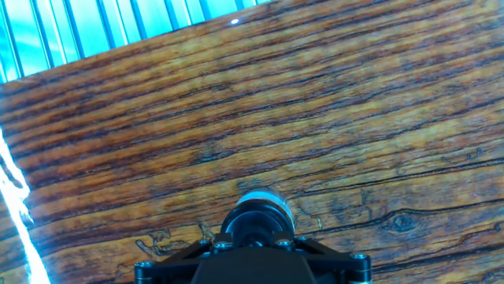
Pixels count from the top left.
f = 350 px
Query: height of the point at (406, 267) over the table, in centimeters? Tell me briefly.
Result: Its height is 0.0 cm.
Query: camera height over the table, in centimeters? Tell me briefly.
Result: It's 41.6 cm up.
